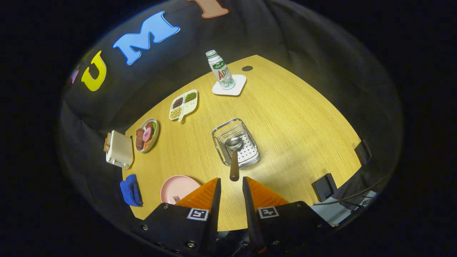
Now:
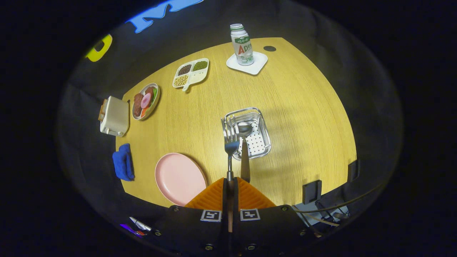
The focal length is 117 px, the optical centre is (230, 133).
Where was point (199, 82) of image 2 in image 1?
[192, 112]
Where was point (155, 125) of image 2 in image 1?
[157, 155]
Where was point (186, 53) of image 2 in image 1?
[177, 87]
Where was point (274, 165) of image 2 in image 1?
[273, 170]
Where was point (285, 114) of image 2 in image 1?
[271, 122]
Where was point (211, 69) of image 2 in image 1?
[200, 98]
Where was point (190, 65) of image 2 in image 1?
[182, 98]
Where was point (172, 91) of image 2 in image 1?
[170, 124]
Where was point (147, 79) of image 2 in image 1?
[146, 115]
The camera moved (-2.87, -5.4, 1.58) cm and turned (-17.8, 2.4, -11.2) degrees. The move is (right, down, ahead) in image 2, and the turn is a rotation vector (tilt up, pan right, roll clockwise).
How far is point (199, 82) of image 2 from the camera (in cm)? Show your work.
Same point in image 1: (192, 112)
Lens distortion: too large to triangulate
Estimated depth ≈ 38.8 cm
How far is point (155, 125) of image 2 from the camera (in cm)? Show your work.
Same point in image 1: (157, 155)
Lens distortion: too large to triangulate
Estimated depth ≈ 39.7 cm
